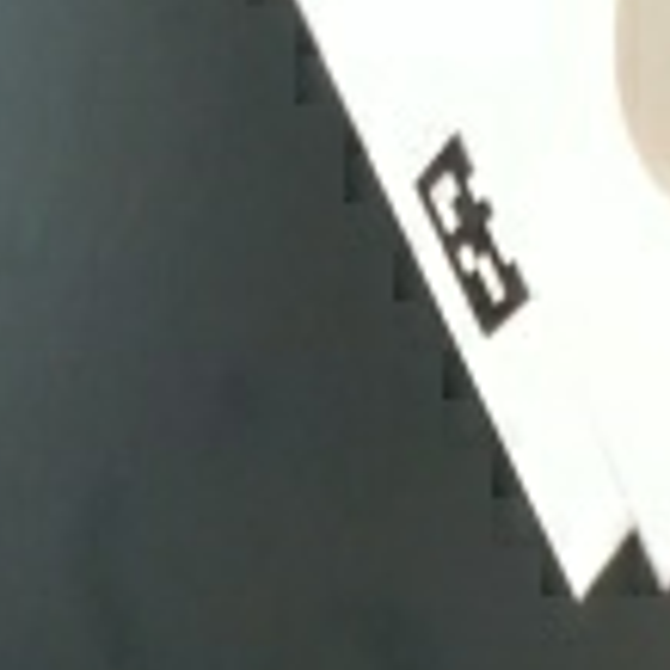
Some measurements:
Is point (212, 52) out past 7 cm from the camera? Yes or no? Yes
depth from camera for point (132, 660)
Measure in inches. It's roughly 7.6 in from the lens.
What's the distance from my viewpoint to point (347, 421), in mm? About 183 mm from the camera.
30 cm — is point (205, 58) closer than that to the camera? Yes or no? Yes
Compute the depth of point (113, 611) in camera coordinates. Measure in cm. Its depth is about 19.1 cm.
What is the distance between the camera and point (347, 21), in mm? It's 173 mm away.
